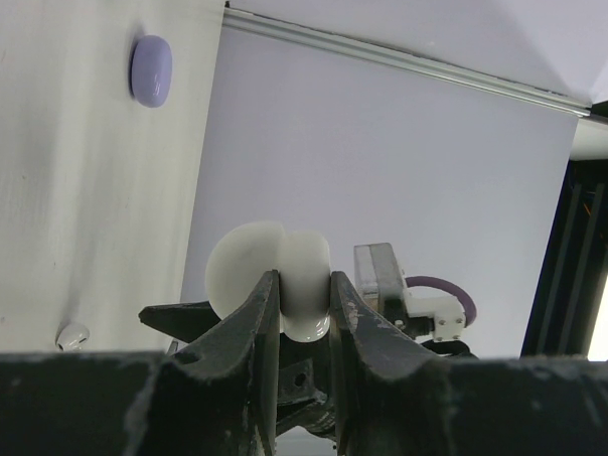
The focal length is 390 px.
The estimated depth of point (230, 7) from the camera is 81.5cm.
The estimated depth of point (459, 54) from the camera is 85.2cm.
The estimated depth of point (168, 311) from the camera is 26.7cm.
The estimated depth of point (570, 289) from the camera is 212.5cm.
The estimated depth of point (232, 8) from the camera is 81.4cm.
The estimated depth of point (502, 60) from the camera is 84.4cm.
